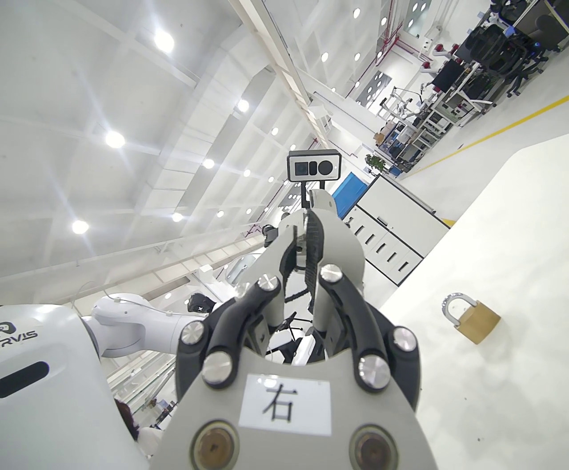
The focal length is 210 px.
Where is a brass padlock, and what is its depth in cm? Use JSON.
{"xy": [471, 320], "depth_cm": 24.6}
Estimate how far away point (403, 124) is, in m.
5.311
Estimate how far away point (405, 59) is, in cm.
537.9
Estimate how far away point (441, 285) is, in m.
0.389
